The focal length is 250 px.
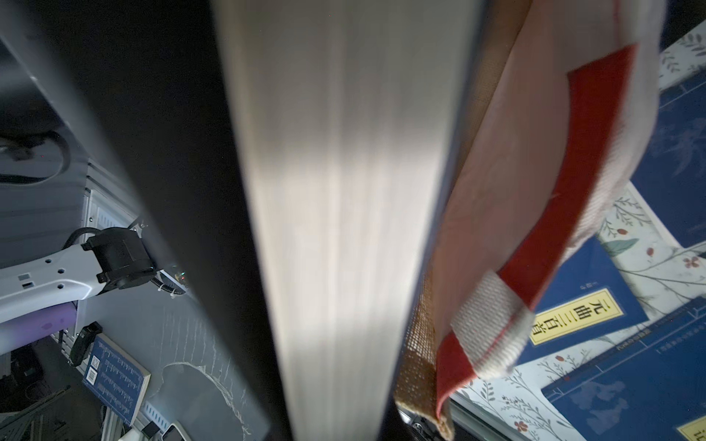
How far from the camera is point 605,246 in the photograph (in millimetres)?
281

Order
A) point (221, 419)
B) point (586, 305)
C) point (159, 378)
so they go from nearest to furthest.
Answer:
point (586, 305)
point (221, 419)
point (159, 378)

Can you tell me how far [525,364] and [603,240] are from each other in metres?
0.170

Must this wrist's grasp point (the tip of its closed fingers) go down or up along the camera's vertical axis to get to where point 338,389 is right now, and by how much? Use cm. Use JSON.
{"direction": "up", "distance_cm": 1.7}

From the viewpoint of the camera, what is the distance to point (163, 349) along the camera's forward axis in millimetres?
560

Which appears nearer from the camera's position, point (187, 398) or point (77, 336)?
point (187, 398)

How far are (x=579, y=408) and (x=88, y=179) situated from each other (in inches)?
37.41

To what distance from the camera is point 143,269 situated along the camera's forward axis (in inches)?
15.82

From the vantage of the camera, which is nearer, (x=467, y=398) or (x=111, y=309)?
(x=467, y=398)

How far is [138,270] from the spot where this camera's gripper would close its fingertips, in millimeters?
445

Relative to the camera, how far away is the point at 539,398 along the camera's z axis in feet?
1.061

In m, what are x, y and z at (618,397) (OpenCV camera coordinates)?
(0.319, 0.195, 0.286)

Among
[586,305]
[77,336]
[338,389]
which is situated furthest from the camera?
[77,336]

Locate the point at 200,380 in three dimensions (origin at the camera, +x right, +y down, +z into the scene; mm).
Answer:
(-306, 329, 534)

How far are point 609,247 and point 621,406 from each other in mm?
172

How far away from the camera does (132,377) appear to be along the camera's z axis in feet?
1.951

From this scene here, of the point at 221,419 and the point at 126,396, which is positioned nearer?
the point at 221,419

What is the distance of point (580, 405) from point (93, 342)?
3.245 ft

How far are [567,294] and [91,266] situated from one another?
2.050 ft

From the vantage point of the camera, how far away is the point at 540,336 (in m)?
0.306

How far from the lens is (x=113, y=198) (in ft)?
1.786

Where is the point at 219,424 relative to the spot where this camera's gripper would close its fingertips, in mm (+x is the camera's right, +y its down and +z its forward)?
(-265, 368, 438)

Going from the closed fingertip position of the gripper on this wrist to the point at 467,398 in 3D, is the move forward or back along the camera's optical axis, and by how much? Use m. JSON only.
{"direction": "forward", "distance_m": 0.257}

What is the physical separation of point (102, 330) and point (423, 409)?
857mm

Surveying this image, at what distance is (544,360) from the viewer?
1.038ft

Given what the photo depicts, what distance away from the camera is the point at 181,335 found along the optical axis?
1.754 ft

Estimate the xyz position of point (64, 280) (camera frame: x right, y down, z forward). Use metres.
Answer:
(-0.361, 0.077, 0.321)
